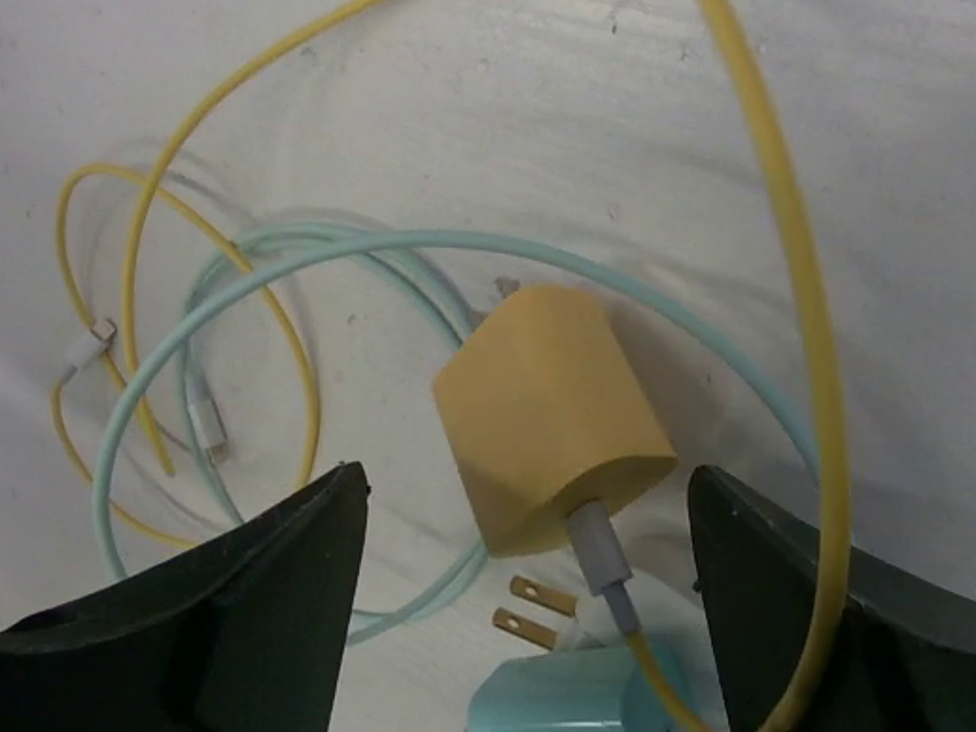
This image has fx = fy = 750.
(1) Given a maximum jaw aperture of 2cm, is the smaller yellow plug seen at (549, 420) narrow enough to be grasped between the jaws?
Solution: no
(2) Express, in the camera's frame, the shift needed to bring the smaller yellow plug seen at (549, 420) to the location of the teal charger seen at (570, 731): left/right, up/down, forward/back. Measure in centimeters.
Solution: 0.5cm to the right; 6.4cm down; 1.6cm forward
